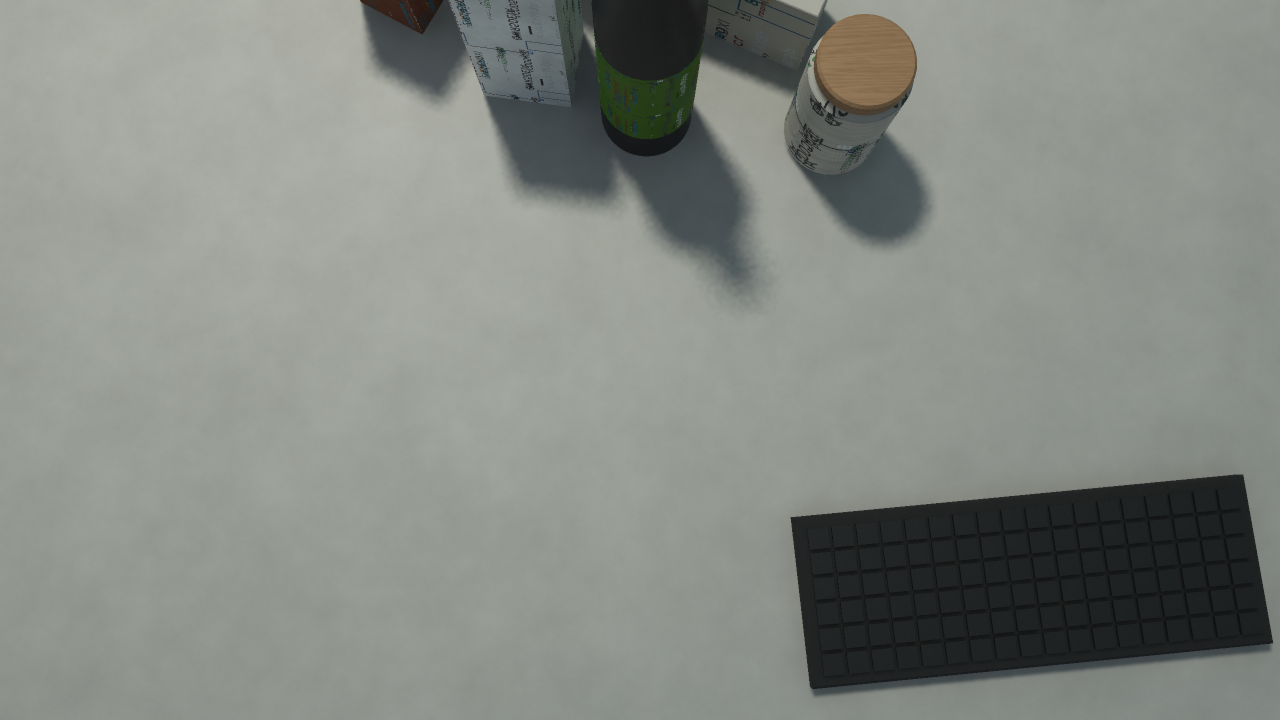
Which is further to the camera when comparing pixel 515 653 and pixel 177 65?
pixel 177 65

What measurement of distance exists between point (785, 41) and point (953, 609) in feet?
1.530

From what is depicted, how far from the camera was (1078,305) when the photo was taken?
794mm

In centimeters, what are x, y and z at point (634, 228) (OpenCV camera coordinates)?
(-0.5, -10.9, 80.0)

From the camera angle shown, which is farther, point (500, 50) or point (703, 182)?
point (703, 182)

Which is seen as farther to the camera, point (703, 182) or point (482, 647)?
point (703, 182)

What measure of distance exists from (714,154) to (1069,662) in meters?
0.488

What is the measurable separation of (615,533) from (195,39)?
0.546 meters

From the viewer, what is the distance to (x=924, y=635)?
741 mm

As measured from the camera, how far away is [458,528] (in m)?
0.766

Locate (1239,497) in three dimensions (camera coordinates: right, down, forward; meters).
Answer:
(0.470, 0.108, 0.759)

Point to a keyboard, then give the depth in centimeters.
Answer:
(1029, 581), 75.0 centimeters

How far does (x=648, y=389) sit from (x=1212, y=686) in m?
0.496

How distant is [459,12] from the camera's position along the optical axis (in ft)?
2.207

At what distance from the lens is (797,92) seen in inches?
29.15

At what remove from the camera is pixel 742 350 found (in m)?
0.787

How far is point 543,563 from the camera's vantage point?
76.3cm

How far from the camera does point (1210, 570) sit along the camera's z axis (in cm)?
74.9
